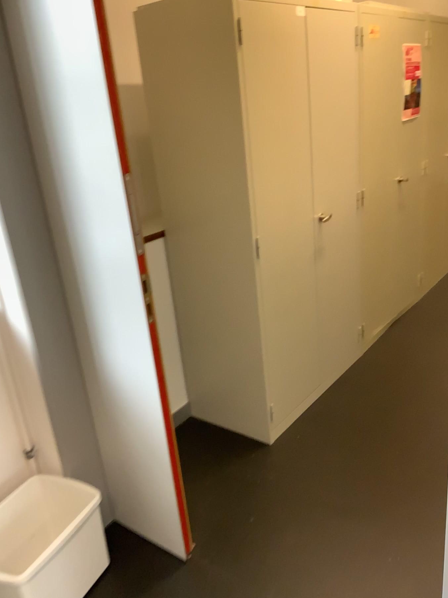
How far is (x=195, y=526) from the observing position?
6.77 ft

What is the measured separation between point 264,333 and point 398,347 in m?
1.38

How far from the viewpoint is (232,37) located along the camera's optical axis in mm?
1873

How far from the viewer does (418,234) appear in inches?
152

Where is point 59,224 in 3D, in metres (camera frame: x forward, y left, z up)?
(1.65, 0.51, 0.23)

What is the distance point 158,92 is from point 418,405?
6.32ft

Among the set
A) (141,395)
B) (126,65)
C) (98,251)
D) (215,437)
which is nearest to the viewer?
(98,251)

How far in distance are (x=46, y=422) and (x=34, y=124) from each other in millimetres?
992

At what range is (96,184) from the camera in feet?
4.85

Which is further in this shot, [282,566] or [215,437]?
[215,437]

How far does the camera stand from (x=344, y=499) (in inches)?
83.4

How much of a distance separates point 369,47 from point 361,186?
0.71 meters

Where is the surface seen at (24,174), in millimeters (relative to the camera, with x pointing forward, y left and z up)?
(1613, 606, 378)

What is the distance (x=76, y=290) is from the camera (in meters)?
1.71

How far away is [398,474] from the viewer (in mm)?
2219

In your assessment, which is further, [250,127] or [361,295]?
[361,295]

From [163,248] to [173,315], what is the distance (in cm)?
33

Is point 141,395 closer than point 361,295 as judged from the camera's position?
Yes

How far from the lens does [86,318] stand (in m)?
1.74

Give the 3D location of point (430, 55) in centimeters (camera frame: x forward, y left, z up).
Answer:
(359, -141, 166)

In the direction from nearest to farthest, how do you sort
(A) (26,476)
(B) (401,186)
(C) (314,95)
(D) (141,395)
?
1. (D) (141,395)
2. (A) (26,476)
3. (C) (314,95)
4. (B) (401,186)

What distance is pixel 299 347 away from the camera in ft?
8.51

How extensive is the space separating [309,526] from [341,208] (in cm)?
156
